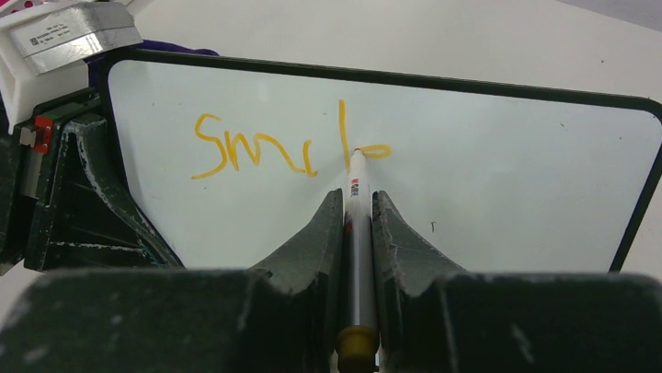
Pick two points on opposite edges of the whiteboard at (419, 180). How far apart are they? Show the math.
True size ≈ 29.7 cm
Endpoints: (121, 156), (648, 200)
Apparent size = √((648 - 121)² + (200 - 156)²) = 529 px
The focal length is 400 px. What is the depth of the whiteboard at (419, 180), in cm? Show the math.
Distance = focal length × true size / apparent size = 400 × 29.7 / 529 = 22.5 cm
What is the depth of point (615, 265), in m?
0.23
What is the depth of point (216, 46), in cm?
46.3
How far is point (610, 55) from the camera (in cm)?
46.3
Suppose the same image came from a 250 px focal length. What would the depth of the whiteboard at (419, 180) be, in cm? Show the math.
Distance = focal length × true size / apparent size = 250 × 29.7 / 529 = 14.0 cm
